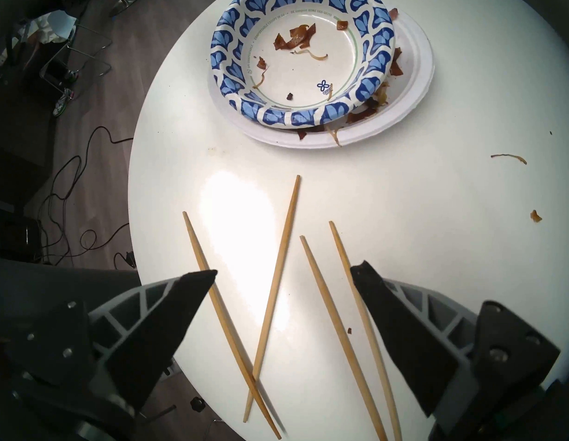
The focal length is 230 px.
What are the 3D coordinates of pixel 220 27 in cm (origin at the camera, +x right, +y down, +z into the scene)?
(-6.7, -20.0, 20.1)

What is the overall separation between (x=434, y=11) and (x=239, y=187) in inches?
14.53

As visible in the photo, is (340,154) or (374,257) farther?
(340,154)

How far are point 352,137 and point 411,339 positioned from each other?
174 millimetres

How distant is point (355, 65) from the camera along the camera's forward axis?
215 mm

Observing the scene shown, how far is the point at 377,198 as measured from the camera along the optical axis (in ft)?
0.671

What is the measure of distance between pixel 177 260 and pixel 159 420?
1.270 m

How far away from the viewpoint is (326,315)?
193 mm

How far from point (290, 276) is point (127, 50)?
2.515 metres

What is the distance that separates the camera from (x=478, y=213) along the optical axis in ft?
0.599

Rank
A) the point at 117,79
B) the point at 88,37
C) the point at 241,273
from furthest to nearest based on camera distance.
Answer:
the point at 88,37 > the point at 117,79 > the point at 241,273

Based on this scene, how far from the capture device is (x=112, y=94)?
148.8 cm

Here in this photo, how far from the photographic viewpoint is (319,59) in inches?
8.92

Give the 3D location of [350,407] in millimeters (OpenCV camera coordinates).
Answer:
(57, 161, 172)

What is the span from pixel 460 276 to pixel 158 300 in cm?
22.1

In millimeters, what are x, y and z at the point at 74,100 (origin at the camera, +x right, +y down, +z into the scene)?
(-1956, -1105, 1636)

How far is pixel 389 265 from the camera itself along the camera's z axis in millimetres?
191

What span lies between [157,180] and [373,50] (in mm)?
274

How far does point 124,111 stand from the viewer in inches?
55.01

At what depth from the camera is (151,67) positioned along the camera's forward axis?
1.446m

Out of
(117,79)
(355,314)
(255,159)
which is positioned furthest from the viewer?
(117,79)

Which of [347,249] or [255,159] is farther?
[255,159]

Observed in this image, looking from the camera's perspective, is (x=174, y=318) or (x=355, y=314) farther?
(x=355, y=314)
